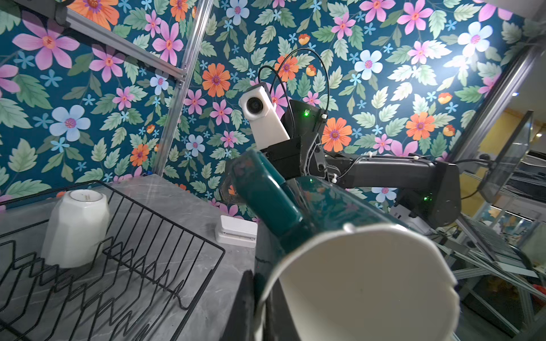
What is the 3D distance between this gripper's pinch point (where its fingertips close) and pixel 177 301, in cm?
39.4

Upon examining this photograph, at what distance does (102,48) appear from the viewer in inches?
18.51

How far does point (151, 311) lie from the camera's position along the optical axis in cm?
35.4

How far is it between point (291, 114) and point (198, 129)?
1.902 feet

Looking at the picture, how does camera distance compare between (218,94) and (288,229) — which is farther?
(218,94)

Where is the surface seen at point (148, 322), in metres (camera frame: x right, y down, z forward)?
(-0.200, 0.247, 0.336)

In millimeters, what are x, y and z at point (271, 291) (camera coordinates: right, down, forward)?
(3, 41, 71)

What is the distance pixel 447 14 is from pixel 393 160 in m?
0.586

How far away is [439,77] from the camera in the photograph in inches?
24.35

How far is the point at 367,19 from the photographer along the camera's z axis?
2.062 ft

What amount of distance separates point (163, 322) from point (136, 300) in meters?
0.064

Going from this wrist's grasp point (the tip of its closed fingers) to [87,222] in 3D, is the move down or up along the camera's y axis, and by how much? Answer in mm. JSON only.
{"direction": "down", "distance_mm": 28}

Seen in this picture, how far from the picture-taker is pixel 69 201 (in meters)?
0.313

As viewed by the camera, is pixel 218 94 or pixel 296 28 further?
pixel 218 94

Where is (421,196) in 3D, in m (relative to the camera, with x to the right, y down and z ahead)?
(0.325, 0.045, 0.386)

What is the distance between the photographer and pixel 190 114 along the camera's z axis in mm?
799

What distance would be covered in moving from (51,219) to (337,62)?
0.827 metres

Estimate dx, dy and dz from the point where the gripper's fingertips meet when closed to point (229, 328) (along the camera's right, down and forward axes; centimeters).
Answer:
(-0.9, -0.5, -3.4)

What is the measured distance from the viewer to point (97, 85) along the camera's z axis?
49.7 cm

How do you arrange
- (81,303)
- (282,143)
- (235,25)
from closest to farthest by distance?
(282,143), (81,303), (235,25)

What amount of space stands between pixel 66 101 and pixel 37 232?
27.8cm

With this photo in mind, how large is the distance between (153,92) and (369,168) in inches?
27.99

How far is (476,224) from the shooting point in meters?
0.611

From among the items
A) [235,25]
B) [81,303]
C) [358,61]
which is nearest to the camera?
[81,303]

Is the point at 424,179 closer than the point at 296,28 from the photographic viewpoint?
Yes

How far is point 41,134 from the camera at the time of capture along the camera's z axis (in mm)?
430

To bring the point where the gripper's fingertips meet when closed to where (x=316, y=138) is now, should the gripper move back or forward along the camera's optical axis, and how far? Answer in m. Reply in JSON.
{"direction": "forward", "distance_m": 0.140}
